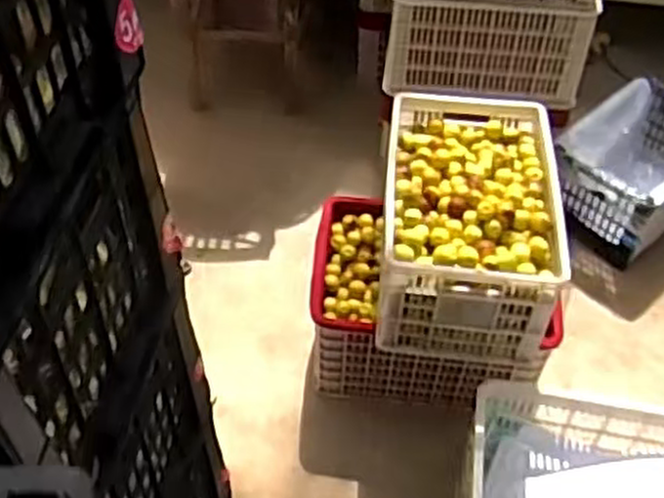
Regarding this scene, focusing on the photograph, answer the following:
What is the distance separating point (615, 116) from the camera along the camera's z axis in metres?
1.949

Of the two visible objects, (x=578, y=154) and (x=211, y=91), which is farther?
(x=211, y=91)

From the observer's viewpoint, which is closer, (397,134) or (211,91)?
(397,134)

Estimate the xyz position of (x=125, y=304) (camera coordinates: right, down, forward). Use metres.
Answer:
(-0.167, 0.044, 0.616)

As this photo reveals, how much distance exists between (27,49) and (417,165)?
1093 millimetres

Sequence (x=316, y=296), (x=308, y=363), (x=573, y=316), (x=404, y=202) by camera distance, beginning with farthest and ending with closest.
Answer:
(x=573, y=316), (x=308, y=363), (x=316, y=296), (x=404, y=202)

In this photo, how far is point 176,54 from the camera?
2.200 m

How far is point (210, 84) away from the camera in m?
2.246

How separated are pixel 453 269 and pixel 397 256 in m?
0.097

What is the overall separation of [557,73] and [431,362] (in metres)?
0.740

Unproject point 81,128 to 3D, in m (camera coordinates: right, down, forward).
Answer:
(-0.156, -0.075, 0.469)

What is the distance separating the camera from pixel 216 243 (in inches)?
78.66

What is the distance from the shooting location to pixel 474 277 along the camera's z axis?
127.8 centimetres

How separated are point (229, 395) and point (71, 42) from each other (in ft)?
4.479

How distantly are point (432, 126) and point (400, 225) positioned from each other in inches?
11.56

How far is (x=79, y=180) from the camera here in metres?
0.479

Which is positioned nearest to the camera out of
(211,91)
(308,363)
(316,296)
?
(316,296)

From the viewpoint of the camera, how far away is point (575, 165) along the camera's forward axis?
5.971 feet

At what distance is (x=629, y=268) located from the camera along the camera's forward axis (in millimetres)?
1939

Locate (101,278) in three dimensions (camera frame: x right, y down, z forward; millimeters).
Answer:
(-167, 21, 549)

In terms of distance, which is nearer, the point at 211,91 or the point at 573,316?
the point at 573,316

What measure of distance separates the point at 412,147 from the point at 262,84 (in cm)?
88.6

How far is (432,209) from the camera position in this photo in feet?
4.510
